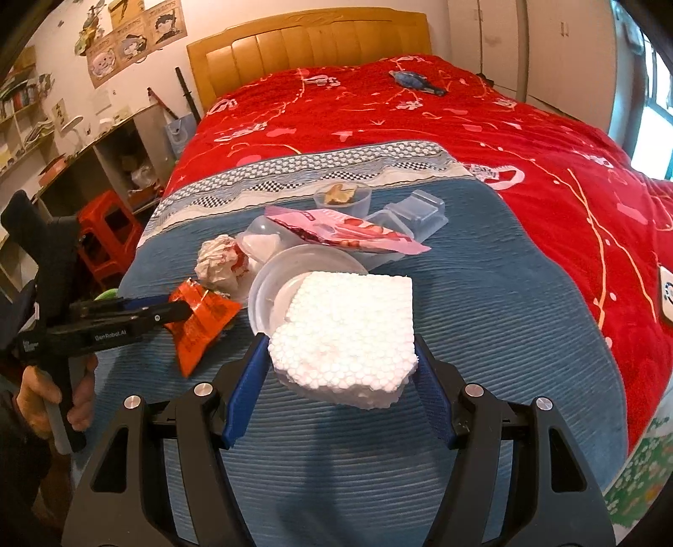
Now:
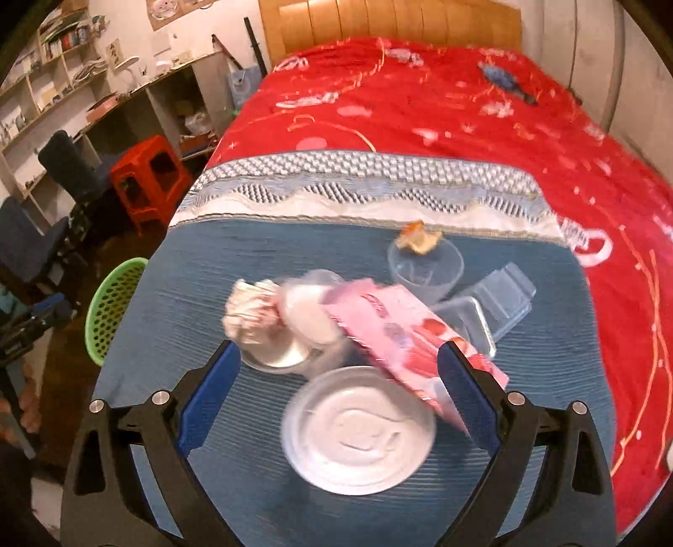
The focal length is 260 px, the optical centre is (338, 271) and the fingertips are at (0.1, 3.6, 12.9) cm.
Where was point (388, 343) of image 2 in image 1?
[318, 228]
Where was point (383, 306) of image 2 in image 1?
[312, 216]
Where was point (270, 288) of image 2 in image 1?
[229, 237]
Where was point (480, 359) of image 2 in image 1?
[397, 234]
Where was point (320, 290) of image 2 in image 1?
[265, 223]
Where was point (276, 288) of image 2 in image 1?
[234, 237]
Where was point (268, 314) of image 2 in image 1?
[230, 253]
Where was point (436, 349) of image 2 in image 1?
[358, 232]
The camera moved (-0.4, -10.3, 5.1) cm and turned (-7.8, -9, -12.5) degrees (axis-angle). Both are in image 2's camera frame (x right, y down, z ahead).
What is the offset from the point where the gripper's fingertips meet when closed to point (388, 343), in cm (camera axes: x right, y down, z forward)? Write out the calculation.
Match in image 1: (318, 228)
Lens distortion: small
Corrected for the turn = (318, 228) rotated by (7.8, 9, 12.5) degrees = (373, 192)
Parallax in y = 192 - 343 = -151 px
Pixels from centre = 192 - 271 = -79 px
Depth = (focal length · move down - pixels from centre · move ahead) / parallax = (260 · (-10.3) - (-79) · 5.1) / (-151) = (-2678 - (-402.9)) / (-151) = -2275.1 / (-151) = 15.1 cm
Right of the camera ≈ 3.0 cm
Down from the camera ≈ 4.3 cm
From the fingertips = (right, down, depth) - fingertips = (3.0, 4.3, 15.1) - (0.1, 3.6, 12.9) = (2.9, 0.7, 2.2) cm
Would closing now pinch that exact spot? no
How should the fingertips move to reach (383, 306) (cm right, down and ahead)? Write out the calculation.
Match in image 1: (312, 216)
Lens distortion: small
Corrected for the turn = (312, 216) rotated by (7.8, 9, 12.5) degrees = (369, 178)
Parallax in y = 178 - 306 = -128 px
Pixels from centre = 178 - 271 = -93 px
Depth = (focal length · move down - pixels from centre · move ahead) / parallax = (260 · (-10.3) - (-93) · 5.1) / (-128) = (-2678 - (-474.3)) / (-128) = -2203.7 / (-128) = 17.2 cm
Right of the camera = (x - centre x) · depth / focal length = (383 - 338) · 17.2 / 260 = 3.0 cm
Down from the camera = (y - centre y) · depth / focal length = (306 - 271) · 17.2 / 260 = 2.3 cm
From the fingertips = (right, down, depth) - fingertips = (3.0, 2.3, 17.2) - (0.1, 3.6, 12.9) = (2.9, -1.3, 4.3) cm
Would closing now pinch that exact spot? no
